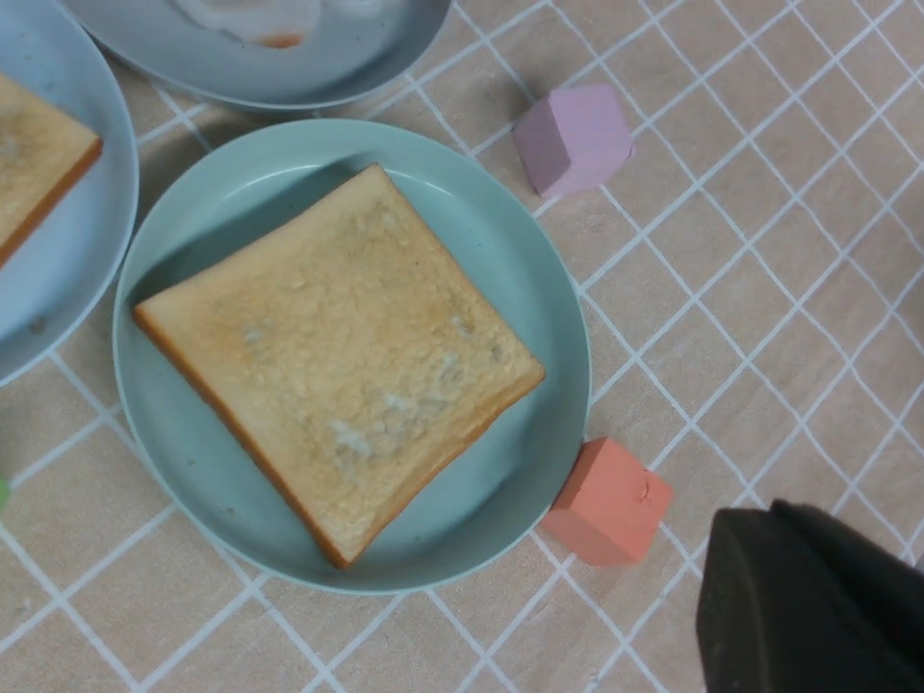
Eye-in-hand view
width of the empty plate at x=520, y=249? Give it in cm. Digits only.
18.9
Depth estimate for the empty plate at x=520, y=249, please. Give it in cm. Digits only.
38.1
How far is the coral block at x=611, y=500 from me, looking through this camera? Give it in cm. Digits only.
33.7
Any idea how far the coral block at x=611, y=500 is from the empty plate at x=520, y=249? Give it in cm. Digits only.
11.6
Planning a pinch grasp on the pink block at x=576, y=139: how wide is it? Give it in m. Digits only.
0.050
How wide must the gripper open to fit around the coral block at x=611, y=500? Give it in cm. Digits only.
4.1
